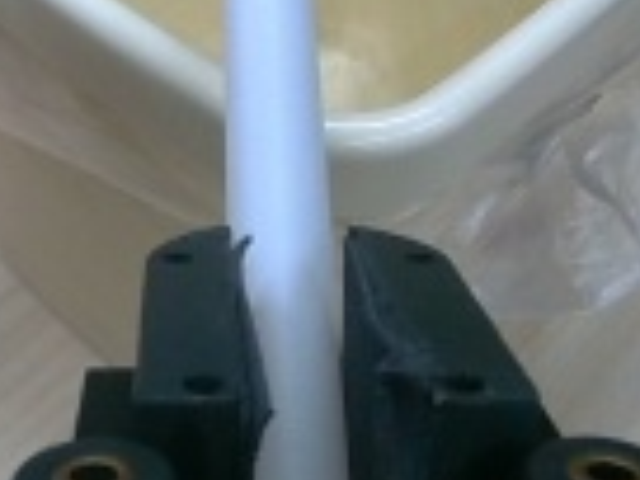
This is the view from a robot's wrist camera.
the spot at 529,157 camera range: 20.0cm
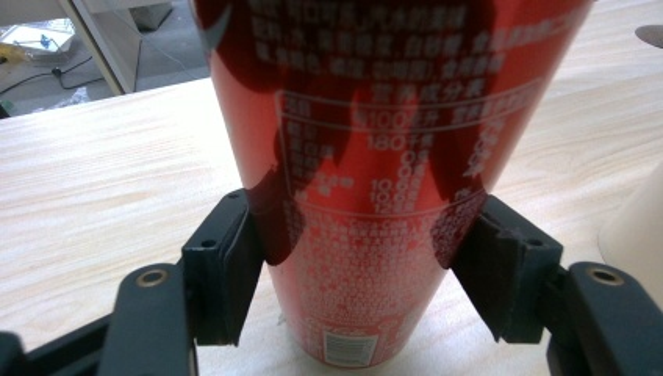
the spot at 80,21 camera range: 116.8cm
